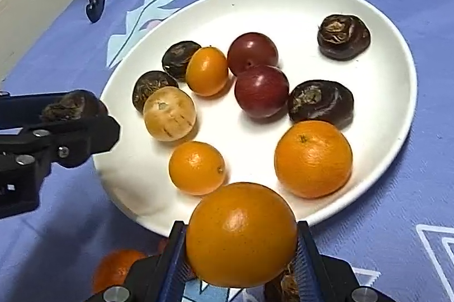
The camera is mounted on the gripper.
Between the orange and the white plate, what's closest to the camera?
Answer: The orange, by the look of it.
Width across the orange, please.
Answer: 35 mm or so.
